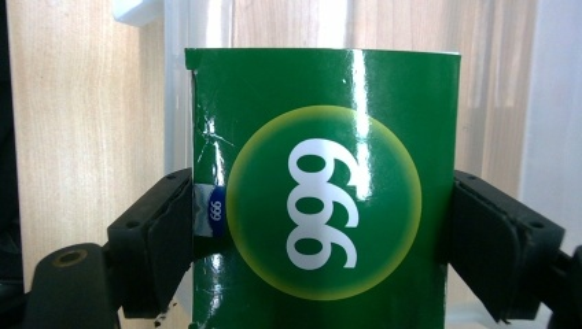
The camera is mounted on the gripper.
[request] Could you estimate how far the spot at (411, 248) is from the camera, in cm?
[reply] 8.3 cm
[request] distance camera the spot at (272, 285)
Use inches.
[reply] 3.3 in
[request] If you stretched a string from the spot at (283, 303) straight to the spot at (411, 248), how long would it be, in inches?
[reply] 1.5 in
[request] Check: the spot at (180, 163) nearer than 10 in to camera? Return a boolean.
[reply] True
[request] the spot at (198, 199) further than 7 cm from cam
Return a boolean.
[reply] True
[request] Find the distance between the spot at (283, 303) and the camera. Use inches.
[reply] 3.3 in
